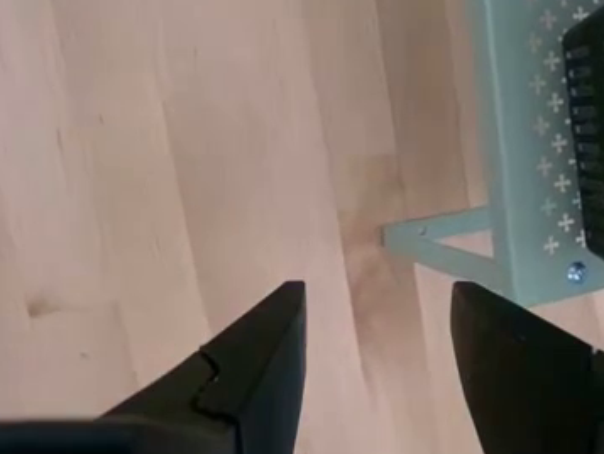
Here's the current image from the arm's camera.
Depth of pixel (x=10, y=404) minus depth of the pale green perforated stand at (x=521, y=112)? Report lengths in millimetres. Return JSON. -> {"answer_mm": 119}
Checking: how far is pixel (x=462, y=122) from my camera right now? Report lengths in millimetres. Return JSON. -> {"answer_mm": 366}
What's the distance between pixel (x=525, y=375) and the pale green perforated stand at (x=521, y=112)? Report lengths in millimetres. Return JSON. -> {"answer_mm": 155}
What is the distance between the camera and pixel (x=51, y=117)? Report lengths in millimetres. Return JSON. -> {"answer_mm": 311}
How far would I have to move to get from pixel (x=51, y=117) to pixel (x=462, y=122) in a straight line? Report lengths in millimetres. Return JSON. -> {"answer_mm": 254}
Pixel (x=439, y=122) is how far from the camera? Report lengths in millimetres. Return JSON. -> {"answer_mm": 362}
